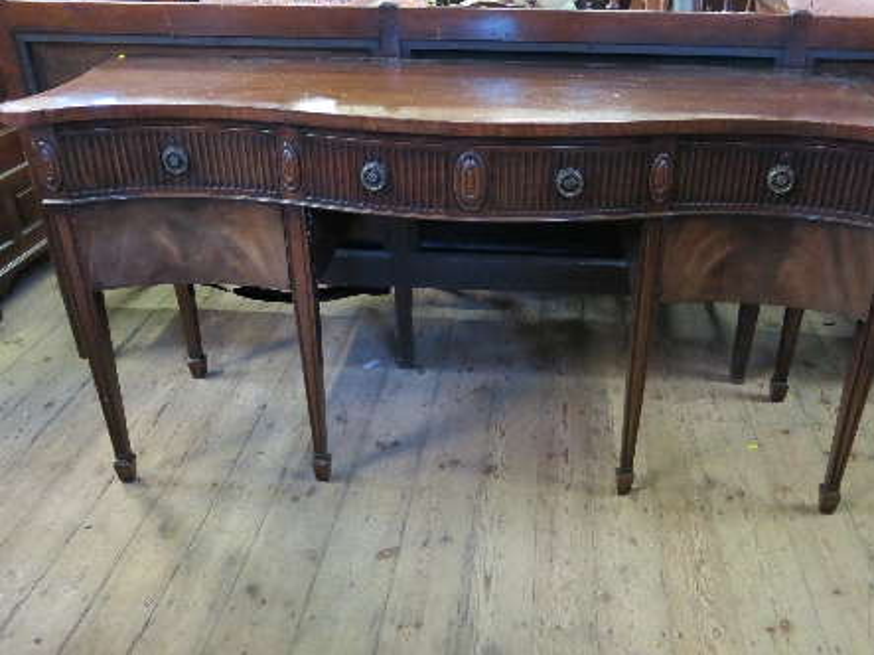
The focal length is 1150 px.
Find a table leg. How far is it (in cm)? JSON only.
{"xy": [638, 346], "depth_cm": 245.1}
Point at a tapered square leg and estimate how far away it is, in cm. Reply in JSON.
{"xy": [786, 354], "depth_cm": 289.2}
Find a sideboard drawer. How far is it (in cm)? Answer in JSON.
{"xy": [478, 178], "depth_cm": 224.4}
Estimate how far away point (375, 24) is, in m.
2.647
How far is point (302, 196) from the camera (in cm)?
230.7
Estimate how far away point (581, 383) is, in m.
2.999
